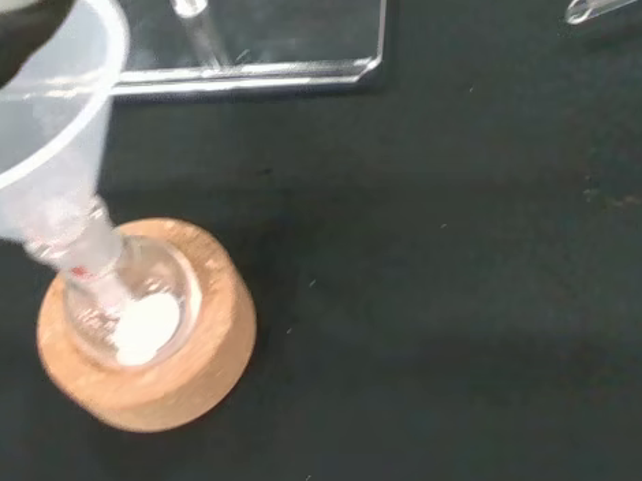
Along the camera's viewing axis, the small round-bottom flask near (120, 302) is 12 inches out.
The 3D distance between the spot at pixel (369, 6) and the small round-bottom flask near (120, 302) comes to 8 inches.
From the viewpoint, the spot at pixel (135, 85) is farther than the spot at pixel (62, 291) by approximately 3 inches.
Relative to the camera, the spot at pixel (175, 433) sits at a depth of 13 inches.
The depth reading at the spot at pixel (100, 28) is 9 inches.
